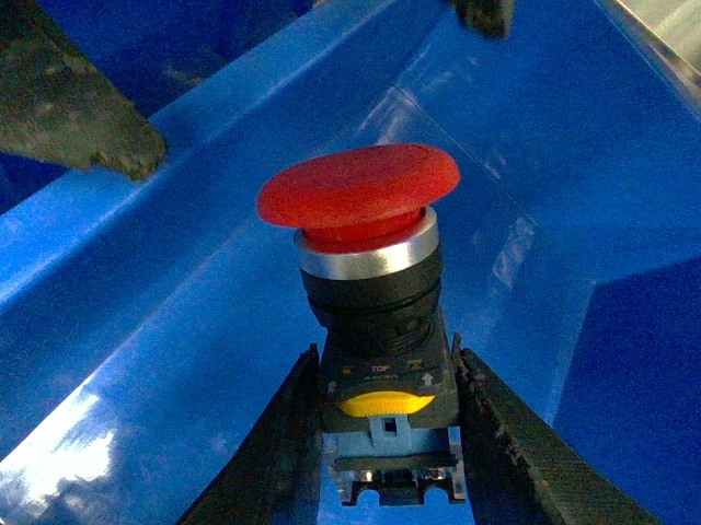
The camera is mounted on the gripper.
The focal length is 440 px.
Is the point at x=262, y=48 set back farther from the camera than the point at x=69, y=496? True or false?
False
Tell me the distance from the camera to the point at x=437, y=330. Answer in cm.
Approx. 9.3cm
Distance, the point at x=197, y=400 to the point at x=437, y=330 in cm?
Approx. 21.0cm
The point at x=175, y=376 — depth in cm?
Approx. 25.8cm
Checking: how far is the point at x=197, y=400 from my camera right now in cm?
Approx. 25.9cm
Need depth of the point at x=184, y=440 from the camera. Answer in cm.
Approx. 25.0cm
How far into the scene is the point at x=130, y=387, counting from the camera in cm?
Approx. 24.5cm
